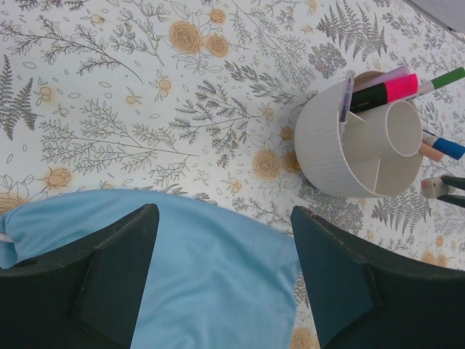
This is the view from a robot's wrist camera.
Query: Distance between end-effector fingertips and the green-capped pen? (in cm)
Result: Around 32.7 cm
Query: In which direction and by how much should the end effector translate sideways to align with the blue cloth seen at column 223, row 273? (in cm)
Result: Left: 0.3 cm
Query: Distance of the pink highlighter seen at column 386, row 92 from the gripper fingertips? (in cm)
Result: Around 26.7 cm
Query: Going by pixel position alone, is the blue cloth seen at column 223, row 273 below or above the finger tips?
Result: Below
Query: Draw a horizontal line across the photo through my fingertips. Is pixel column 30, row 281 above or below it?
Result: Below
